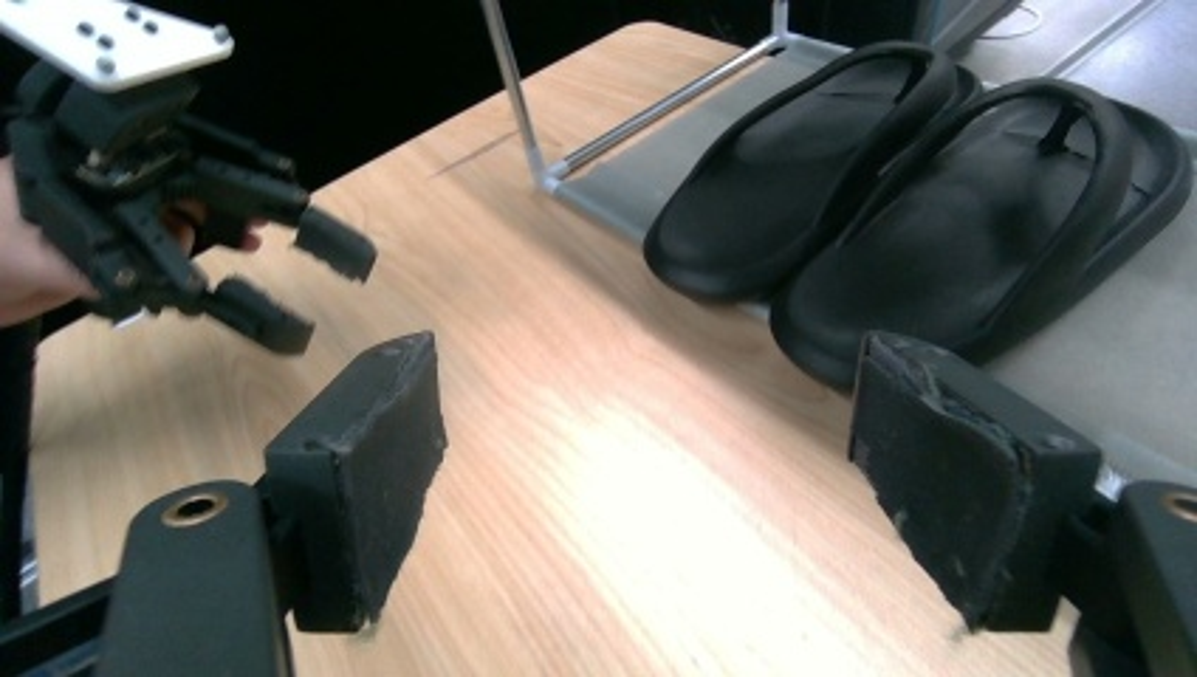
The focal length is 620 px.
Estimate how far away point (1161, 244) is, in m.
0.310
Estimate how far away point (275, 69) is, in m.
0.925
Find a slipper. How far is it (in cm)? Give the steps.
Position in the image: (1037, 187)
Endpoints: (903, 153), (1046, 320)
Size in the image = sqrt((1046 - 903)^2 + (320 - 153)^2) = 220 px
True size ≈ 10.8 cm
Depth = focal length * true size / size in the image = 620 * 10.8 / 220 = 30.4 cm
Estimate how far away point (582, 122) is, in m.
0.502
